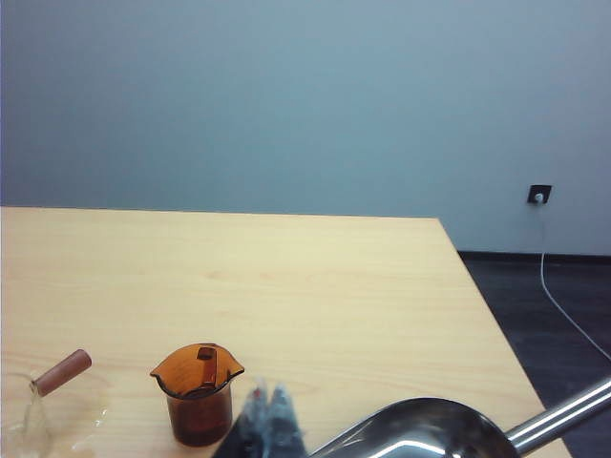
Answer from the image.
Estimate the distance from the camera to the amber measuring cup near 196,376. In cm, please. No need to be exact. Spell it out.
thirty-eight centimetres
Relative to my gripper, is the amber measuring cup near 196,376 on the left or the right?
left
